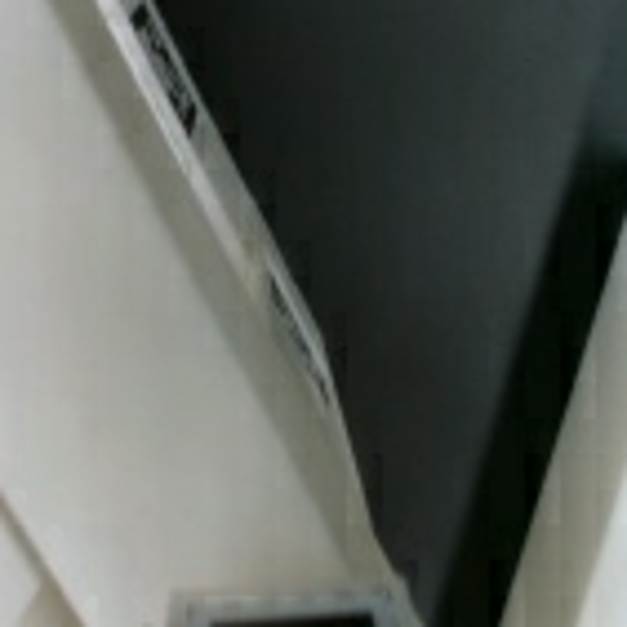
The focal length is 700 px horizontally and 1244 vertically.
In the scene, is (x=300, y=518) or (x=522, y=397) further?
(x=522, y=397)

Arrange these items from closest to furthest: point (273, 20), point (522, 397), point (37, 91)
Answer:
point (37, 91)
point (273, 20)
point (522, 397)

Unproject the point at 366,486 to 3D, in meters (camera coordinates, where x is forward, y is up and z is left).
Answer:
(0.205, -0.028, -0.015)

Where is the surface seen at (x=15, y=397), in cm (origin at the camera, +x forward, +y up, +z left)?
(9.0, -0.6, 3.9)

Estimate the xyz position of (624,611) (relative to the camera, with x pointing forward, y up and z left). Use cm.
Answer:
(18.8, -4.3, -7.9)

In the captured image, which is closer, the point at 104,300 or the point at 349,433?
the point at 104,300

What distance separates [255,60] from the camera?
182 millimetres

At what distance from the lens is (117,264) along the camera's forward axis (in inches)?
3.49

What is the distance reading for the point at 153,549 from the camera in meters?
0.10

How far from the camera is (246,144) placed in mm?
185

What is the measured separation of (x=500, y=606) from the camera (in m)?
0.22

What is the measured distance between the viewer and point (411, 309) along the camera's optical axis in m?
0.20

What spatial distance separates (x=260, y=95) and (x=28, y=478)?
0.10 meters

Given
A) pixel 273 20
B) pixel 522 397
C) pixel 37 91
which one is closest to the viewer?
pixel 37 91

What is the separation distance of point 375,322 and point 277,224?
0.03 metres

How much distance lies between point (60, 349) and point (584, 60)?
0.503ft

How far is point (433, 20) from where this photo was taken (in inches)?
7.37

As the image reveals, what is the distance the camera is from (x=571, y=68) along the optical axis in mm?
194

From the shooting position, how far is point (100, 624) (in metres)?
0.10

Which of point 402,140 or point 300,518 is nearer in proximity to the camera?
point 300,518

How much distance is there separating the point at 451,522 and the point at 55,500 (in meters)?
0.14
